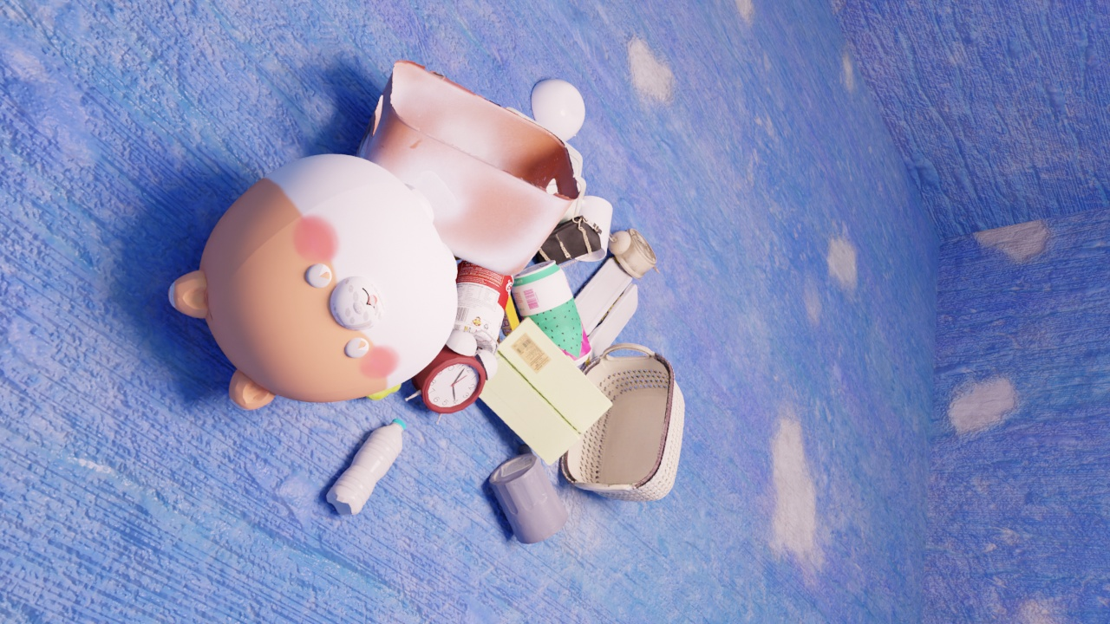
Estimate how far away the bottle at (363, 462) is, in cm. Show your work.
Endpoints: (402, 420), (336, 510)
Real size ≈ 13.9 cm
Size in pixels = √((402 - 336)² + (510 - 420)²) = 112 px
Focal length ≈ 800 px
Depth = focal length × real size / size in pixels = 800 × 13.9 / 112 = 99.3 cm
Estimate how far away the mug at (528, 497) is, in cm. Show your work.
Endpoints: (509, 459), (548, 538)
Real size ≈ 13.1 cm
Size in pixels = √((548 - 509)² + (538 - 459)²) = 88 px
Depth = focal length × real size / size in pixels = 800 × 13.1 / 88 = 119.1 cm
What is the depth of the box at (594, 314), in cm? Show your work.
Endpoints: (623, 272), (575, 362)
Real size ≈ 18.4 cm
Size in pixels = √((623 - 575)² + (362 - 272)²) = 102 px
Depth = focal length × real size / size in pixels = 800 × 18.4 / 102 = 144.3 cm
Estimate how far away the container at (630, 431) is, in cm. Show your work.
Endpoints: (624, 343), (624, 500)
Real size ≈ 26.0 cm
Size in pixels = 500 - 343 = 157 px
Depth = focal length × real size / size in pixels = 800 × 26.0 / 157 = 132.5 cm
